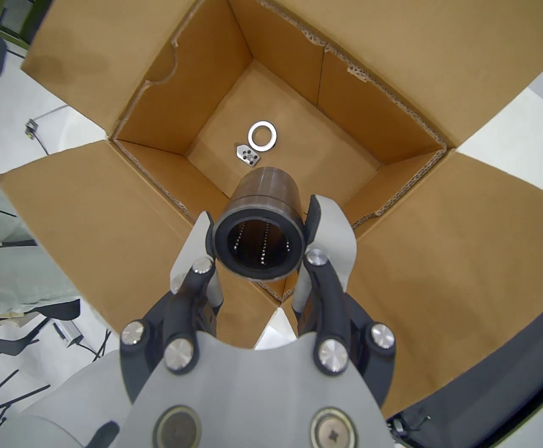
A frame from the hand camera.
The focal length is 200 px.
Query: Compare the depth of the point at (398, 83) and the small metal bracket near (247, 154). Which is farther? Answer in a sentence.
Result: The small metal bracket near (247, 154) is the more distant one.
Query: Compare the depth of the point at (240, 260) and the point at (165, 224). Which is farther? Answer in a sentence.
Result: The point at (165, 224) is the more distant one.
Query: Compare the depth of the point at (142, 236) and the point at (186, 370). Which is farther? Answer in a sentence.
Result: The point at (142, 236) is the more distant one.
